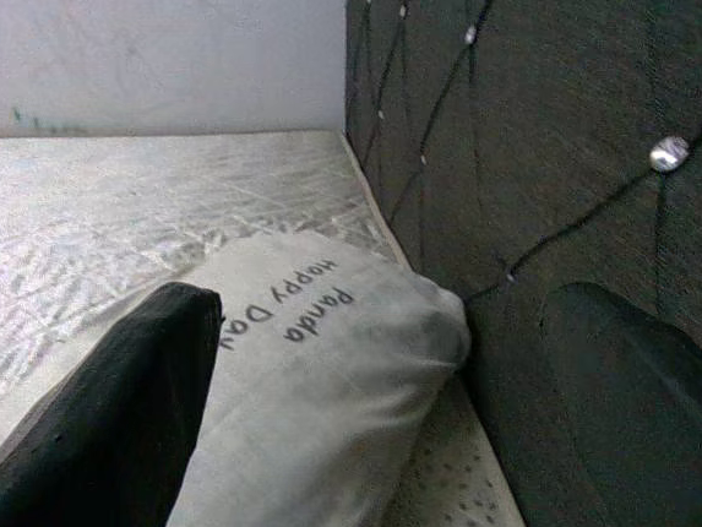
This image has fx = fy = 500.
How far from the camera would you say the pillow @ x=306, y=386 is?
35.7 centimeters

As seen in the photo, which lies farther from the camera: point x=592, y=461 or point x=527, y=10?
Point x=527, y=10

Depth to point x=164, y=148, please.
115.5 centimeters

Now find how far point x=527, y=10 is from point x=494, y=146.
11.1 centimeters

distance camera point x=120, y=329
7.4 centimeters

How far is point x=592, y=461 from the pillow @ x=306, y=386?
28.6 centimeters

